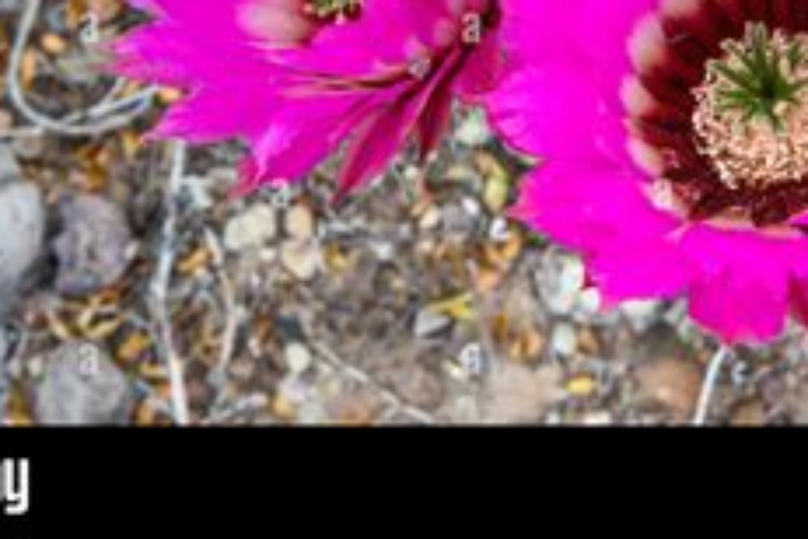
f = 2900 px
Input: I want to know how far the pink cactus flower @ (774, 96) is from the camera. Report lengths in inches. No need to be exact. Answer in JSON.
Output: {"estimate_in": 15}
